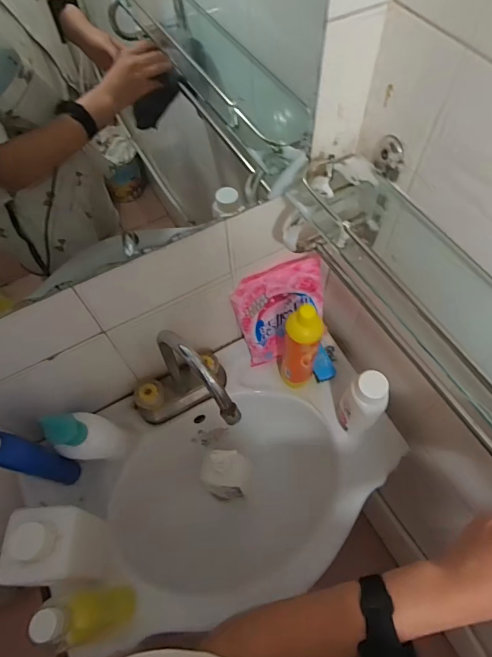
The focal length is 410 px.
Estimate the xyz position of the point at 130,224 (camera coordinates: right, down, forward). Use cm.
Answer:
(-56.8, -51.4, 204.8)

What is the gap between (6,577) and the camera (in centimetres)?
52.5

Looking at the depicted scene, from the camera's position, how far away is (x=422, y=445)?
0.782 metres

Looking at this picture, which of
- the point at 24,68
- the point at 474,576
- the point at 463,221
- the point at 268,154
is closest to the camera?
the point at 474,576

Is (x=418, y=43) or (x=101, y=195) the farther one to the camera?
(x=101, y=195)

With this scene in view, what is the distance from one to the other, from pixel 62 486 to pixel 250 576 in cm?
38.5

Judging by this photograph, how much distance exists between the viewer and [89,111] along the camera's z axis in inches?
29.76

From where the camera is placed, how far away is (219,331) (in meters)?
0.782

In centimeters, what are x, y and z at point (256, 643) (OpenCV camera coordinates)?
(1.0, 27.1, 35.5)

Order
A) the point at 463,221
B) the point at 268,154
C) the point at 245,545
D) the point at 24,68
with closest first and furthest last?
1. the point at 463,221
2. the point at 268,154
3. the point at 24,68
4. the point at 245,545

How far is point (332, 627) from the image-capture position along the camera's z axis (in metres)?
0.361

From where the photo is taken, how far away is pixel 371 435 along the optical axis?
0.723 meters

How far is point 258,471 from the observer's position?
84.4 cm

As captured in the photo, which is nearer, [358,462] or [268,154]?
[268,154]

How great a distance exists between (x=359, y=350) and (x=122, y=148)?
1.656 meters

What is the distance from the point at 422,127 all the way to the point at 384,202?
0.374 ft

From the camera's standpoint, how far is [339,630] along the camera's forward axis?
359 millimetres

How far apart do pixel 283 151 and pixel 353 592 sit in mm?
497

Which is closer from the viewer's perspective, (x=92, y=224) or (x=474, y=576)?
(x=474, y=576)

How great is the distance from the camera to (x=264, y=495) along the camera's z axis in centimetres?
83.9

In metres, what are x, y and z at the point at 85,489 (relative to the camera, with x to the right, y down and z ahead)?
(-0.275, 0.275, 0.715)

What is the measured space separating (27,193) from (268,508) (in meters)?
0.788

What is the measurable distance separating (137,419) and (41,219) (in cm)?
47.2
